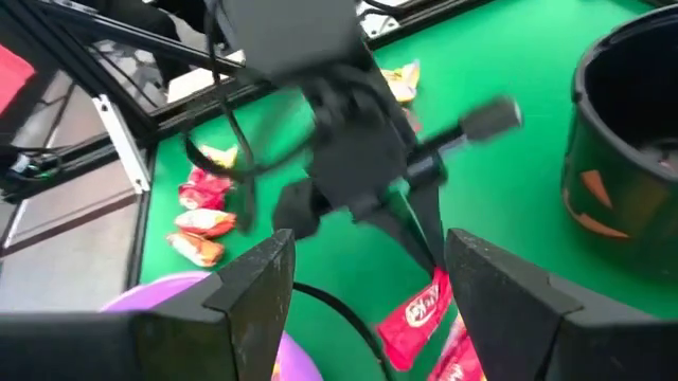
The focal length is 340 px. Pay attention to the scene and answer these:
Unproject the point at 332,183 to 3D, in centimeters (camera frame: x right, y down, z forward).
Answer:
(-0.4, -0.3, 22.5)

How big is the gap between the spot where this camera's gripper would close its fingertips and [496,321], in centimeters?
4.2

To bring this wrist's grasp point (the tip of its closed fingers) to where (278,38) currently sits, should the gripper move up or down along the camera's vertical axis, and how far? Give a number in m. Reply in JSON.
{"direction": "up", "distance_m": 0.088}

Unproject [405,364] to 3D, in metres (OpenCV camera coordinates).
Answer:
(0.050, 0.130, 0.252)

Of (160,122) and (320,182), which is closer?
(320,182)

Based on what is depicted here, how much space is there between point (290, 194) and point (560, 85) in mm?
349

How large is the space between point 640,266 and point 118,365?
32.0 centimetres

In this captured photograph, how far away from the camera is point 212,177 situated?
438 mm

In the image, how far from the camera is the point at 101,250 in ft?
1.51

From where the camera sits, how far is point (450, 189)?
1.178 feet

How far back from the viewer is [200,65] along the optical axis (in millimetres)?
509

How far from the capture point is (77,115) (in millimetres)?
2651

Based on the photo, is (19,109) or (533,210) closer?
(533,210)

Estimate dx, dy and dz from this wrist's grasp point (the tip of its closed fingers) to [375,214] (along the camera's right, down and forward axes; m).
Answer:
(0.016, 0.000, 0.131)

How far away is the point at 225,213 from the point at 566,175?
13.71 inches

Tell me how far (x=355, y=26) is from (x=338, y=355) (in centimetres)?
25.7

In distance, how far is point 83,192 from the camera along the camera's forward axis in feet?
1.81

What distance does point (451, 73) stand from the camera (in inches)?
18.36

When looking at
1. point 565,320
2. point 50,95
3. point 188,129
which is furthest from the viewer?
point 50,95

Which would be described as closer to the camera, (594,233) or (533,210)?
(594,233)

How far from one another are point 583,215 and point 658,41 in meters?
0.14

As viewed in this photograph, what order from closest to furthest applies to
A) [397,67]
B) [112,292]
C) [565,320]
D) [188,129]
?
[565,320] → [112,292] → [397,67] → [188,129]

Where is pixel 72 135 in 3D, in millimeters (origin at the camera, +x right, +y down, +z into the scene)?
(-1926, -379, 2472)

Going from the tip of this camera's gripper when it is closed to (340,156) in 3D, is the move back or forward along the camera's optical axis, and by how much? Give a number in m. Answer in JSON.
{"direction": "forward", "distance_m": 0.104}

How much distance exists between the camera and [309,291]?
0.33 meters

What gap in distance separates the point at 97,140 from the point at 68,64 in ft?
0.59

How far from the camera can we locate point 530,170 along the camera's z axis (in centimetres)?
34.6
